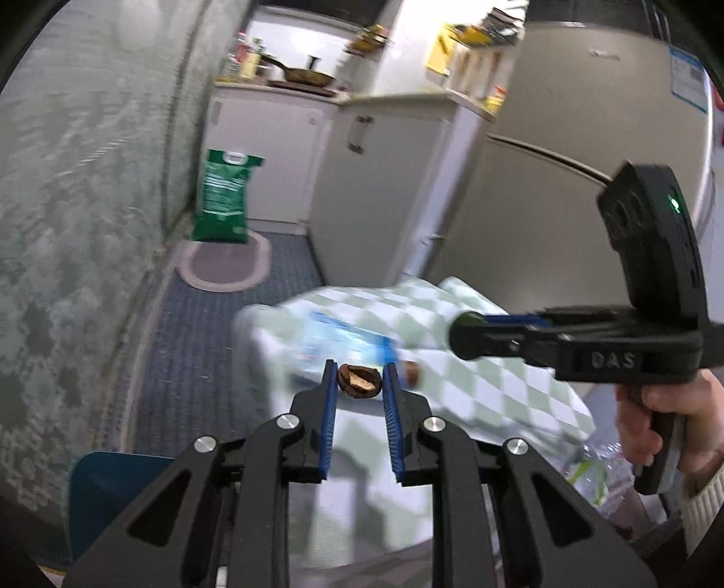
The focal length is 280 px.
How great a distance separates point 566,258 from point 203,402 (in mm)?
754

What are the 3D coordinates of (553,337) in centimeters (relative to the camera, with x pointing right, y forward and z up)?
(8.5, 9.9, -1.6)

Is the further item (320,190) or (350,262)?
(320,190)

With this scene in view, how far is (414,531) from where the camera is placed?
0.098 metres

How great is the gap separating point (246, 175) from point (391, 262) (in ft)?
2.940

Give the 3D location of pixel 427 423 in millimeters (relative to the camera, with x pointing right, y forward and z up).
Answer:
(21, 79, -38)

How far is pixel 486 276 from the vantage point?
1.489 ft

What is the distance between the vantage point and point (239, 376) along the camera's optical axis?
0.260 m

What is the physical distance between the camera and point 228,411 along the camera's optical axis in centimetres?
55.2

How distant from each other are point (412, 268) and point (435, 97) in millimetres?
389

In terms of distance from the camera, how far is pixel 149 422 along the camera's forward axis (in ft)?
1.449

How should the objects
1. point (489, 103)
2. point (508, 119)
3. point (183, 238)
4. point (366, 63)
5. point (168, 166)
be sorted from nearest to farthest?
point (508, 119) → point (168, 166) → point (489, 103) → point (183, 238) → point (366, 63)

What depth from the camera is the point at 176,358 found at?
0.607m

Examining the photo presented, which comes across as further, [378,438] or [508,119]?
[508,119]

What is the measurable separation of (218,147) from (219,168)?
10.7 centimetres

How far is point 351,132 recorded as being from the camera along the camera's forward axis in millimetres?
877

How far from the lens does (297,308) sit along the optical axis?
0.217m
